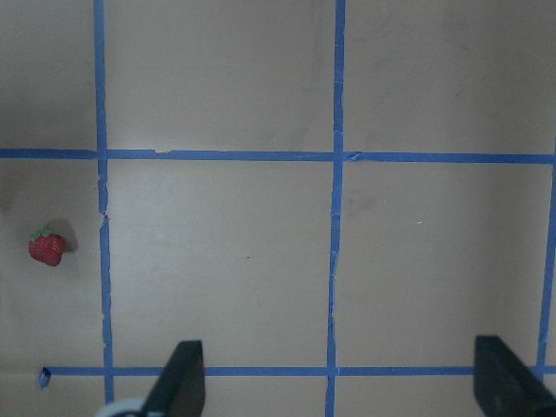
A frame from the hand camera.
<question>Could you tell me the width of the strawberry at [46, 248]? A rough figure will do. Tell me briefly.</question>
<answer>In reality, the strawberry at [46, 248] is 3 centimetres wide.</answer>
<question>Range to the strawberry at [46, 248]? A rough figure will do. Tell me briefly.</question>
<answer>Along the camera's viewing axis, the strawberry at [46, 248] is 44 centimetres out.</answer>
